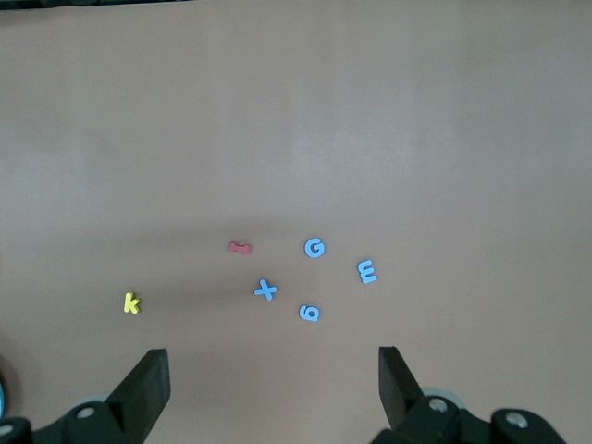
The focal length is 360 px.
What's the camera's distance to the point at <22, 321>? 60.9 cm.
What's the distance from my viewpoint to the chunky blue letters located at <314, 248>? 60.0 cm.
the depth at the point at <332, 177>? 59.2 cm.
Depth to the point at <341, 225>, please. 60.0 cm.
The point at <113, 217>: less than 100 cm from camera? Yes.
